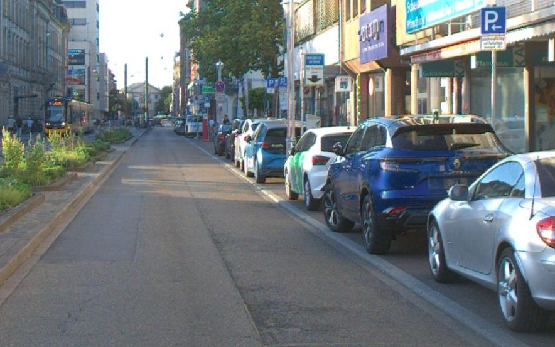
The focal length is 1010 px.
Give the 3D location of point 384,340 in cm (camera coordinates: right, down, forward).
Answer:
(79, 118, 773)

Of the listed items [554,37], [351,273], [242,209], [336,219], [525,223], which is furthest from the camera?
[242,209]

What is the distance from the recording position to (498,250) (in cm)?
843

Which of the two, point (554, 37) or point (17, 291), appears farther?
point (554, 37)

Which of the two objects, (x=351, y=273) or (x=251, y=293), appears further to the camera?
(x=351, y=273)

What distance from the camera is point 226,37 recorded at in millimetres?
69665

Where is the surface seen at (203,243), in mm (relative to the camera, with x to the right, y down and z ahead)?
(-990, 886, 13553)

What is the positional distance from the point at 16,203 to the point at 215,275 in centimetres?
665

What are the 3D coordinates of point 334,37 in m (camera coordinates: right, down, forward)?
(2.29, -5.17, 40.51)

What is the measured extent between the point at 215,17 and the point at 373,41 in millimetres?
43765

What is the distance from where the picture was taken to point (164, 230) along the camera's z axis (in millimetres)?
15080

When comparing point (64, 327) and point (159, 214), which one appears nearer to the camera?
point (64, 327)

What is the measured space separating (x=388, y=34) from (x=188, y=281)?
21155 millimetres

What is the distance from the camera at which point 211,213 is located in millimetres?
18221

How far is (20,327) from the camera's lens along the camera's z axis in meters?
7.87

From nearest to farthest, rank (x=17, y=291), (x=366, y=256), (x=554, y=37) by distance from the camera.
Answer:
1. (x=17, y=291)
2. (x=366, y=256)
3. (x=554, y=37)

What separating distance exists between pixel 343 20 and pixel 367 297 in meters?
29.8

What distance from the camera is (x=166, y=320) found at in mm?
8242

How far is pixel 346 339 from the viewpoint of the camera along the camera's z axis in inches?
305

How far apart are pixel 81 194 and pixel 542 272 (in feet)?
46.0

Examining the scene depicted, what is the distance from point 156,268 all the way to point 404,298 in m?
2.91

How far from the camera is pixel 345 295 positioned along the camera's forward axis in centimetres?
951

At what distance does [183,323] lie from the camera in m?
8.16
